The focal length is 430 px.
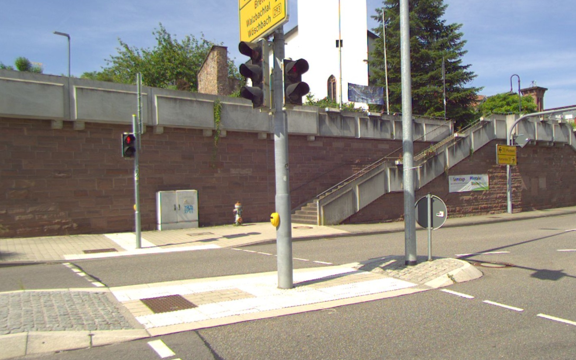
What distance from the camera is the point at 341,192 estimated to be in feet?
55.2

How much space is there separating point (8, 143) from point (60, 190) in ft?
6.05

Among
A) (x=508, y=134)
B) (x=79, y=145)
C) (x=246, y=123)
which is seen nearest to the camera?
(x=79, y=145)

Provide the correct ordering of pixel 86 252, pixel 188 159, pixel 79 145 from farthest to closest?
1. pixel 188 159
2. pixel 79 145
3. pixel 86 252

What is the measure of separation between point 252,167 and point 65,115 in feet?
23.4

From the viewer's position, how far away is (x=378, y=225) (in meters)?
15.7

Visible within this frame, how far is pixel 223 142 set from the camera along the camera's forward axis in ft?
55.9

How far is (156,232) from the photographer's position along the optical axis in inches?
535

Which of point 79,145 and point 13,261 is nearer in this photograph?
point 13,261

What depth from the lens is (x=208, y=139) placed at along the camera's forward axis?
16.6m

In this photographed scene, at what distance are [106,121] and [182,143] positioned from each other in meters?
2.70

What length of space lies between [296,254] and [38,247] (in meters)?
6.60

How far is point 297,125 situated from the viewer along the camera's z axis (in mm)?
18711

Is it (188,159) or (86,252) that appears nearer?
(86,252)

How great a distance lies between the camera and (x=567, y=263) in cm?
780

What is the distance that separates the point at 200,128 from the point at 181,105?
1.25m

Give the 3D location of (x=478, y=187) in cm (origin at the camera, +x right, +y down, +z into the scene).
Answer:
(1013, 38, 2253)

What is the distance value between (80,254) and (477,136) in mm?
19504

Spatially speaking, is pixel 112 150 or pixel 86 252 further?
pixel 112 150

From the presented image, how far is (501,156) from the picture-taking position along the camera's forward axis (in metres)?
22.6

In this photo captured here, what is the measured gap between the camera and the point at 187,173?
16.1 meters

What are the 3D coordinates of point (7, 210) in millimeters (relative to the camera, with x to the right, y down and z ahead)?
(-8035, 840, 12577)

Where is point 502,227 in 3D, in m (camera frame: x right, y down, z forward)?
(7.90, 1.67, 15.54)
